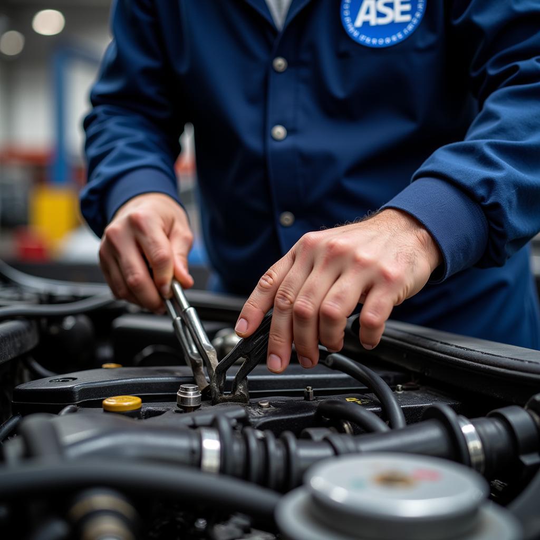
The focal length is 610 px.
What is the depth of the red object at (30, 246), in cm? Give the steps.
Edges: (28, 227), (28, 261)
Actual size ≈ 23.8 cm
Apparent size = 261 - 227 = 34 px
Depth = focal length × actual size / apparent size = 610 × 23.8 / 34 = 427.0 cm
